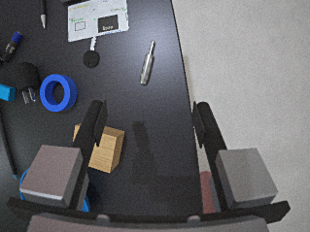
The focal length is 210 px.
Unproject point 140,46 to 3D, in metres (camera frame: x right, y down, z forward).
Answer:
(-0.018, -0.083, 0.243)

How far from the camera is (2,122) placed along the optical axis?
27.6 centimetres

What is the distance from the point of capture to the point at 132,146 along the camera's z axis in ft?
0.85

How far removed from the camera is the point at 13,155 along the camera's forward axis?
0.29 metres

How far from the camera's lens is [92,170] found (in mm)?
269

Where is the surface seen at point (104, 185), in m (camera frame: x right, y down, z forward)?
(-0.068, 0.095, 0.270)

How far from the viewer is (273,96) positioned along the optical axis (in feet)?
2.78

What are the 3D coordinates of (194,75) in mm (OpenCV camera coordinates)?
(169, -175, 880)

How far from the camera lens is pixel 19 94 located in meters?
0.27

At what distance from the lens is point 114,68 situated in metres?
0.25

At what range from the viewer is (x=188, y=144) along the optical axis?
25.0 centimetres

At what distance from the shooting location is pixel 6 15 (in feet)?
0.85
